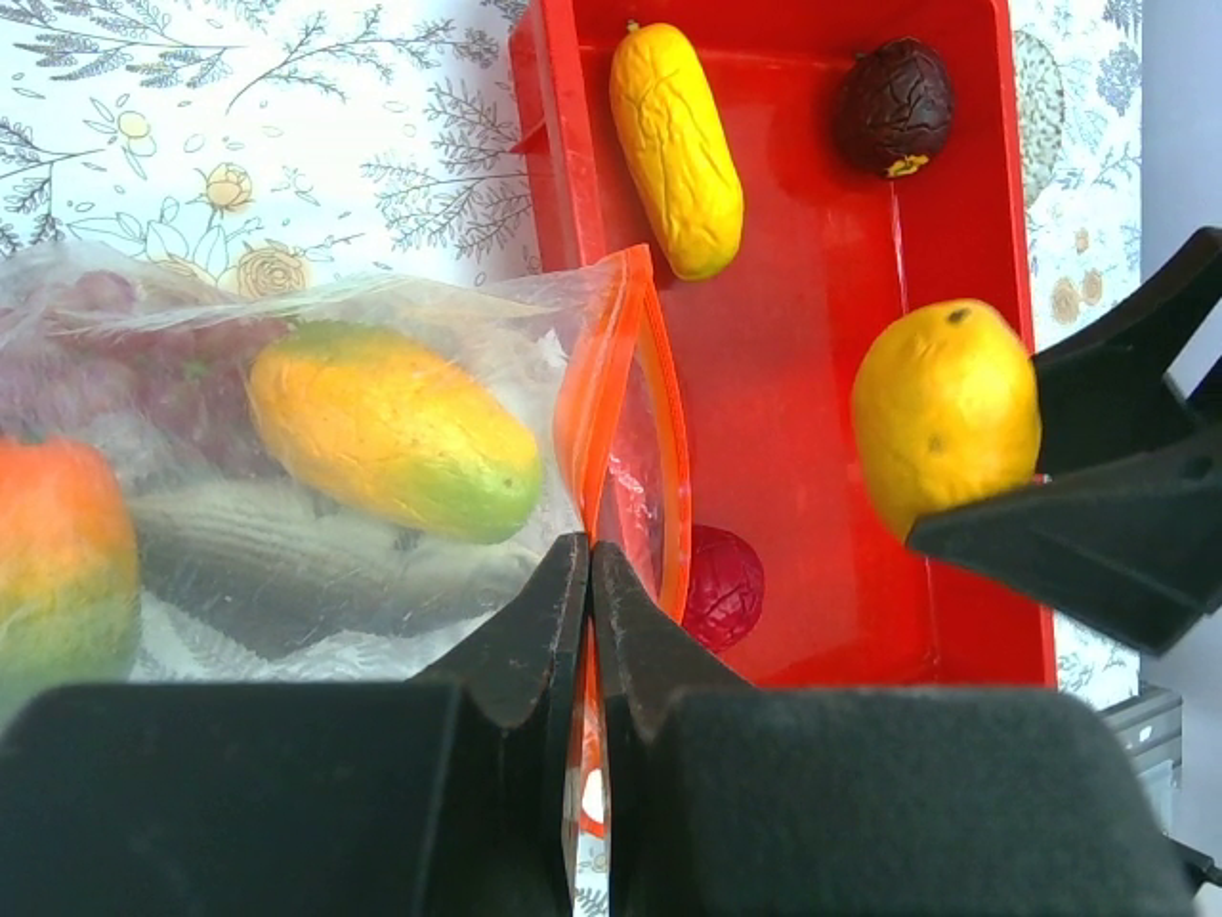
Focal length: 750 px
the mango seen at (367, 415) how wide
Something like 0.061 m.
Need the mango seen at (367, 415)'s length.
Around 0.110 m, longest side.
